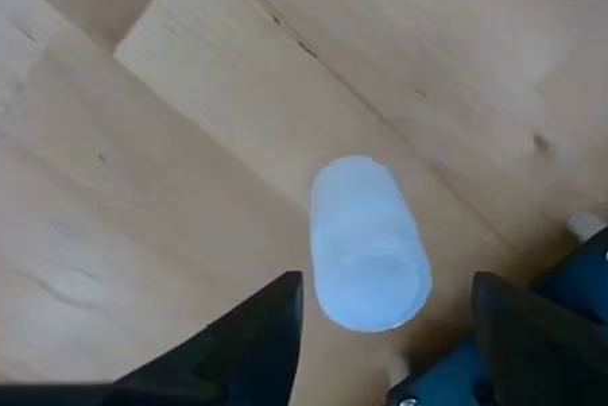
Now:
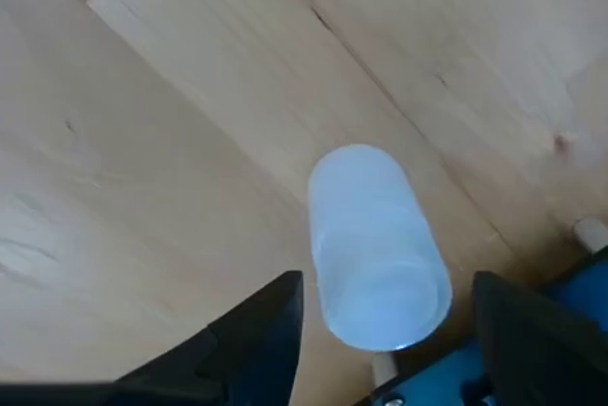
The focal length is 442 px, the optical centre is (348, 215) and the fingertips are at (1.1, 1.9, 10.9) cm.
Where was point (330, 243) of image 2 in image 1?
[325, 237]
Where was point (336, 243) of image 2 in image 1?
[330, 238]
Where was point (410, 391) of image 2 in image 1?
[422, 390]
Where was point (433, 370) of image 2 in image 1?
[441, 368]
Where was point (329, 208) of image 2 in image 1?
[324, 209]
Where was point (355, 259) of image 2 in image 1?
[343, 247]
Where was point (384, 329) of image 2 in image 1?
[373, 311]
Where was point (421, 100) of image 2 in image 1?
[404, 113]
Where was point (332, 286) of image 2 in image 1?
[325, 274]
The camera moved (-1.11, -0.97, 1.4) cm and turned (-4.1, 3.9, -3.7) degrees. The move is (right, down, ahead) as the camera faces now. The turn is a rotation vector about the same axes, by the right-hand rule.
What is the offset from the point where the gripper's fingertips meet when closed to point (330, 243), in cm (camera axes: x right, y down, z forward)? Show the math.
Same point in image 1: (325, 237)
Lens distortion: small
Corrected for the turn = (325, 237) rotated by (4.1, -3.9, 3.7) degrees = (294, 203)
Parallax in y = 203 - 243 = -40 px
Pixels from centre = 203 - 215 = -12 px
Depth = (focal length × move down - pixels from centre × move ahead) / parallax = (442 × (-0.97) - (-12) × 1.4) / (-40) = (-428.74 - (-16.8)) / (-40) = -411.94 / (-40) = 10.3 cm
Right of the camera = (x - centre x) × depth / focal length = (330 - 348) × 10.3 / 442 = -0.4 cm
Down from the camera = (y - centre y) × depth / focal length = (243 - 215) × 10.3 / 442 = 0.7 cm
Offset = (right, down, depth) - fingertips = (-0.4, 0.7, 10.3) - (1.1, 1.9, 10.9) = (-1.5, -1.2, -0.6) cm
Would the fingertips close on that exact spot? maybe
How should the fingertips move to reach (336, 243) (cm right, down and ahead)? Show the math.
Same point in image 1: (330, 238)
Lens distortion: small
Corrected for the turn = (330, 238) rotated by (4.1, -3.9, 3.7) degrees = (299, 204)
Parallax in y = 204 - 243 = -39 px
Pixels from centre = 204 - 215 = -11 px
Depth = (focal length × move down - pixels from centre × move ahead) / parallax = (442 × (-0.97) - (-11) × 1.4) / (-39) = (-428.74 - (-15.4)) / (-39) = -413.34 / (-39) = 10.6 cm
Right of the camera = (x - centre x) × depth / focal length = (336 - 348) × 10.6 / 442 = -0.3 cm
Down from the camera = (y - centre y) × depth / focal length = (243 - 215) × 10.6 / 442 = 0.7 cm
Offset = (right, down, depth) - fingertips = (-0.3, 0.7, 10.6) - (1.1, 1.9, 10.9) = (-1.4, -1.2, -0.3) cm
Would the fingertips close on that exact spot? maybe
